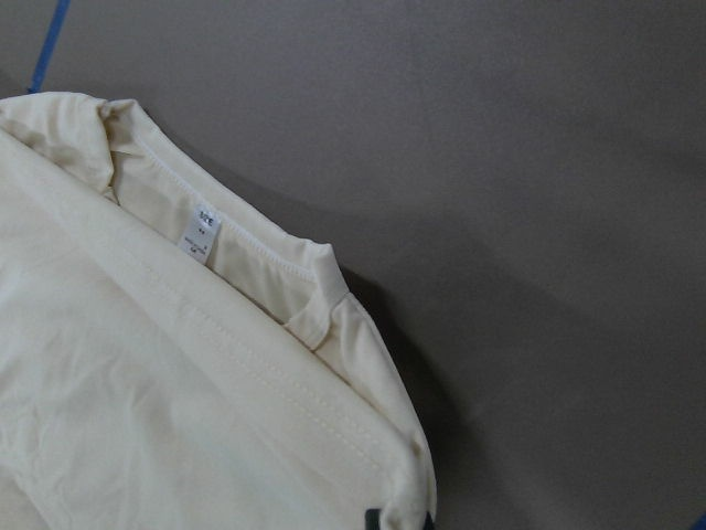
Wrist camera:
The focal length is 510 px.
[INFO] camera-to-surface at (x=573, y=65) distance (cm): 18
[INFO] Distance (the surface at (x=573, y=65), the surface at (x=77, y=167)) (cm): 26
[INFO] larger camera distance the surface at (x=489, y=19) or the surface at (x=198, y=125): surface at (x=198, y=125)
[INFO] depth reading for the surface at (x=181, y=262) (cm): 24
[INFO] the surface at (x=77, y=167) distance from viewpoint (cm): 29
